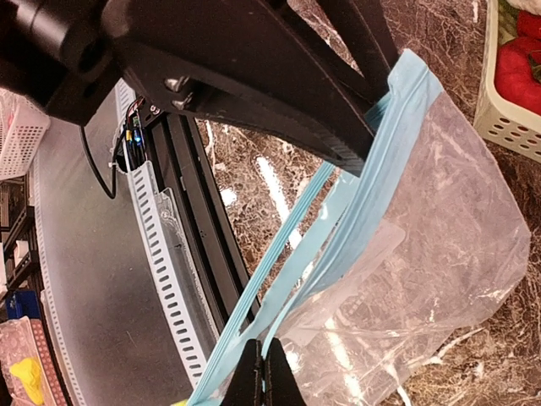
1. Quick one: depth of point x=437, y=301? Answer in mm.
I'd say 195 millimeters.
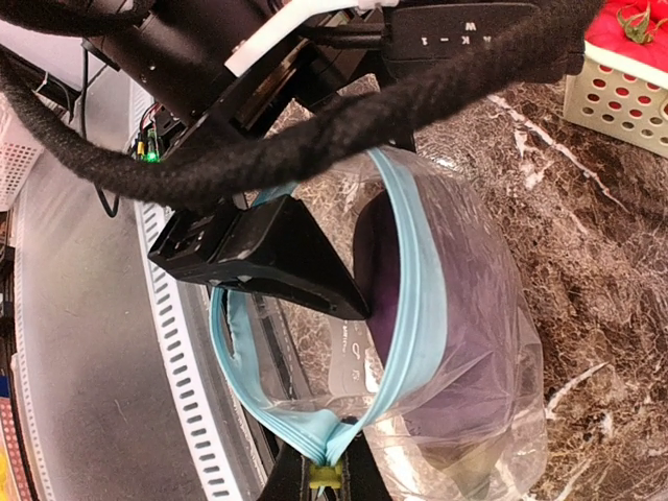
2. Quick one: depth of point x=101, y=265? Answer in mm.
I'd say 348 millimeters.
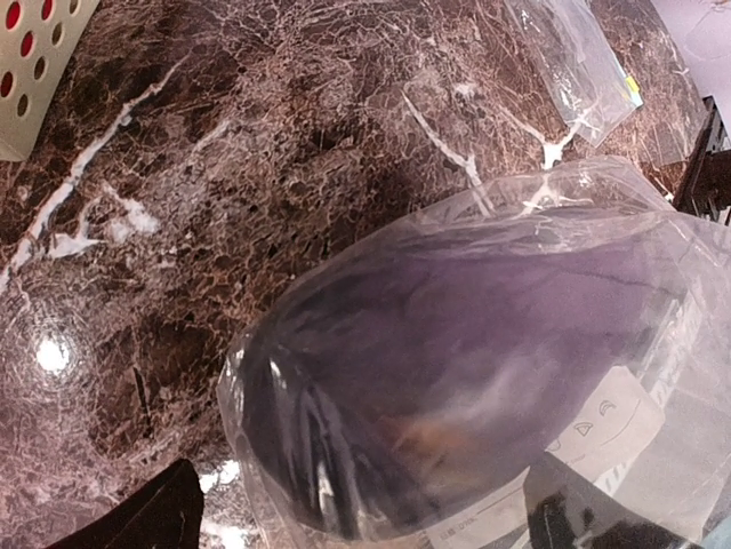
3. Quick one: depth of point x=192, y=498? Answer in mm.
I'd say 87 millimeters.
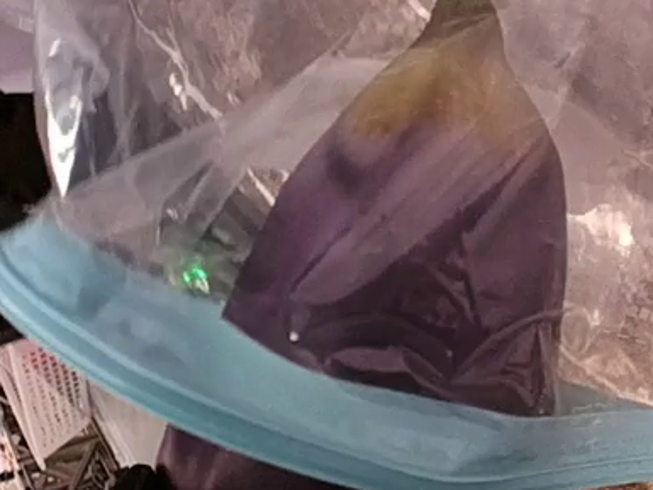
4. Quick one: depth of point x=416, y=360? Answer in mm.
I'd say 73 millimeters.
